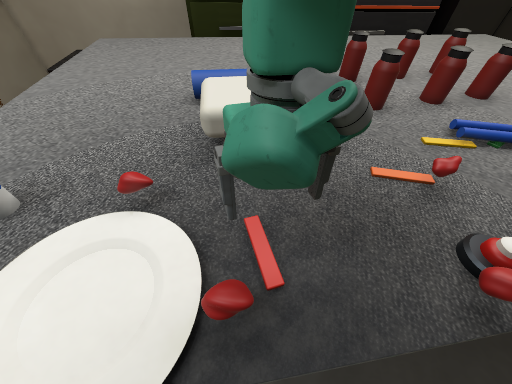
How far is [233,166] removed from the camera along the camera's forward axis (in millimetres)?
148

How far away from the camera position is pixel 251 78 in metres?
0.172

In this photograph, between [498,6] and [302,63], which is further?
[498,6]

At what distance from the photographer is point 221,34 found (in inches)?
67.89

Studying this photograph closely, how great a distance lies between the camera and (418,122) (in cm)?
75.9

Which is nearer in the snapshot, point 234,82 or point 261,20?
point 261,20

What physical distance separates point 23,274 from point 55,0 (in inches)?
116.61

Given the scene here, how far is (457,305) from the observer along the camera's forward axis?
13.66 inches

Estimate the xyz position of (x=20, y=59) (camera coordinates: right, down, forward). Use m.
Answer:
(-2.302, -1.295, 2.092)

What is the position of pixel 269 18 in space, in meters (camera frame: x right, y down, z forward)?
(0.008, -0.106, 0.130)

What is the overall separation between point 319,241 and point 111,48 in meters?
1.668

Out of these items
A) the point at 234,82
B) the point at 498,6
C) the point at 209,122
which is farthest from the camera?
the point at 498,6

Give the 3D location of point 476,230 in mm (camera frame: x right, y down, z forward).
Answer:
(462, 81, 448)

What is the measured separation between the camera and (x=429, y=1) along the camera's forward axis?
67.39 inches

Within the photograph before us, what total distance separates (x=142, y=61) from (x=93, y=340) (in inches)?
51.59

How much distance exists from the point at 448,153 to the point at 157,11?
2795 millimetres

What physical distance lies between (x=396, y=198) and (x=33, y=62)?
11.333 ft

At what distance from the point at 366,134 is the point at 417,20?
193.9cm

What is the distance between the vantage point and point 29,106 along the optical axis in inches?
30.75

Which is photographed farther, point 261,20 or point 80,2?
point 80,2

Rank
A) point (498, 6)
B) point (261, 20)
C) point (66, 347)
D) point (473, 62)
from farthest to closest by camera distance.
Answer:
point (498, 6) > point (473, 62) > point (66, 347) > point (261, 20)

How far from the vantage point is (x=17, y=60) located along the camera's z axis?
2060mm

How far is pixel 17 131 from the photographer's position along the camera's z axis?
26.27 inches
